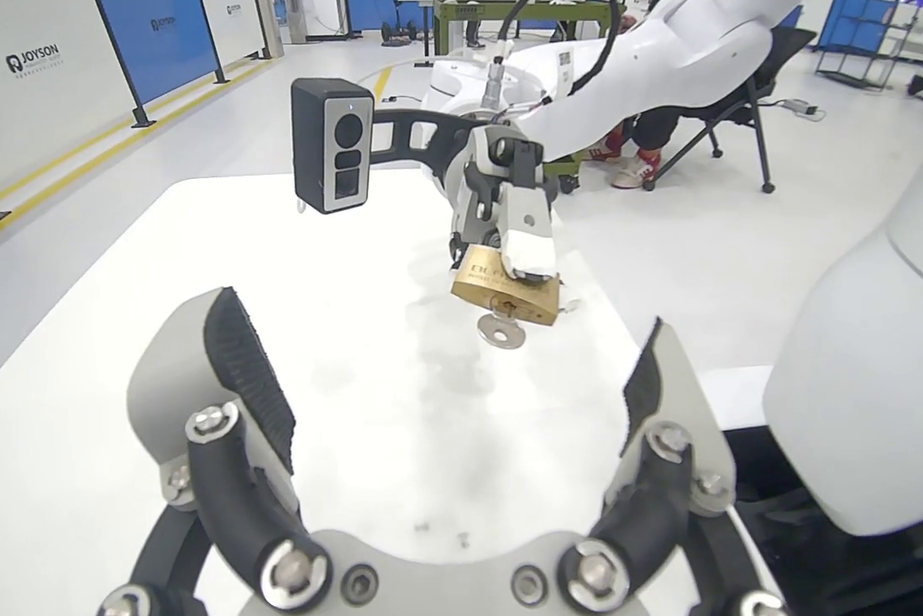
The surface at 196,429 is 200mm above the table.
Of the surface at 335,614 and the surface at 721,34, the surface at 335,614 is lower.
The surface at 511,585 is 197mm above the table.
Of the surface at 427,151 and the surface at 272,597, the surface at 272,597 is higher.
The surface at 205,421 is 201mm above the table.
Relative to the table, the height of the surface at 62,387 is 0mm.
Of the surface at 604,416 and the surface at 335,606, the surface at 335,606 is higher.
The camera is 265mm above the table.
